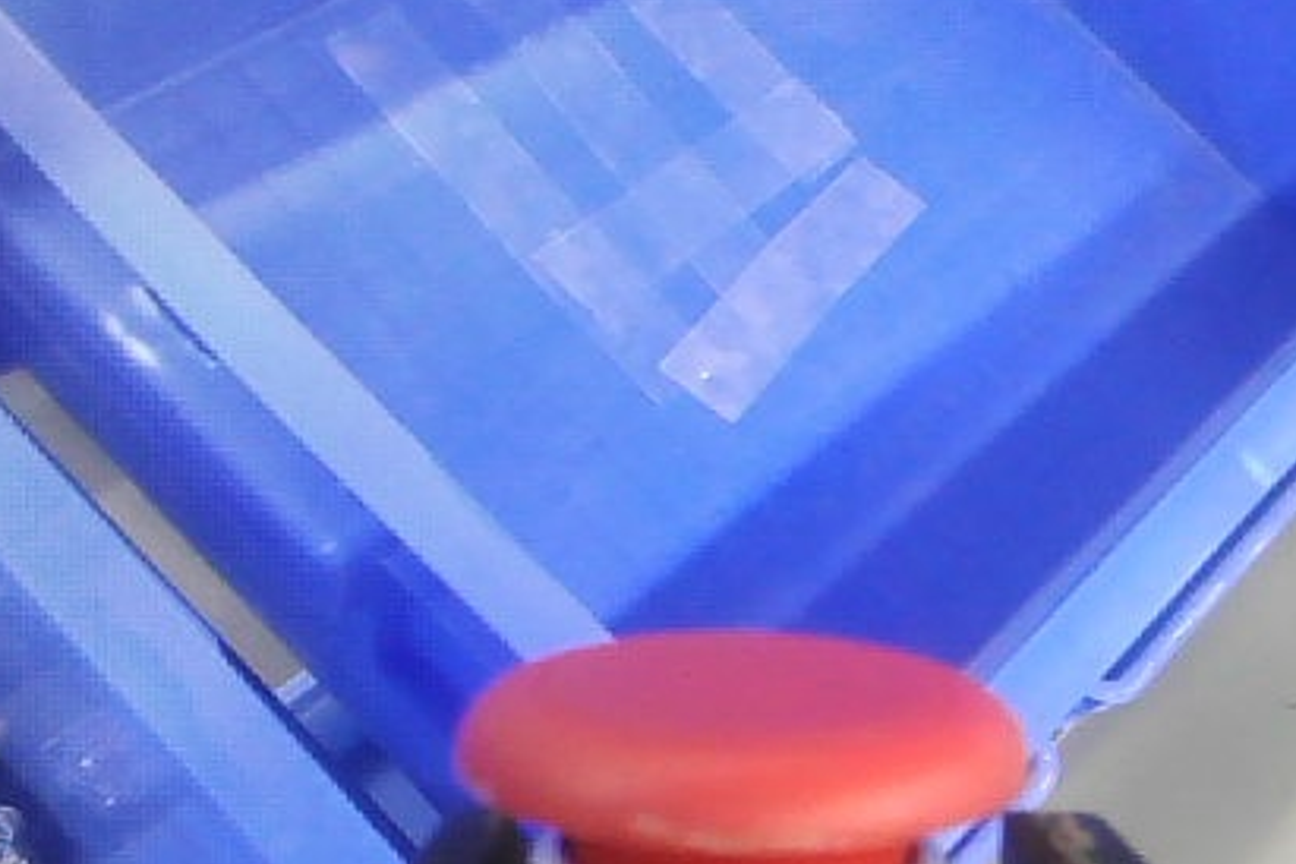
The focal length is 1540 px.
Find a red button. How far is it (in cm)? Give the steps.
Location: (742, 780)
Opposite edges: (468, 780), (1023, 780)
Span in pixels = 1023 - 468 = 555 px
Real span ≈ 3.3 cm
Distance = focal length × real span / span in pixels = 1540 × 3.3 / 555 = 9.2 cm
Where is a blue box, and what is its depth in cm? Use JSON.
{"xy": [903, 260], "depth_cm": 54.1}
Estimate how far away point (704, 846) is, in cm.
8.2
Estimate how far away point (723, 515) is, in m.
0.476
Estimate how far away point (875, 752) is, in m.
0.087
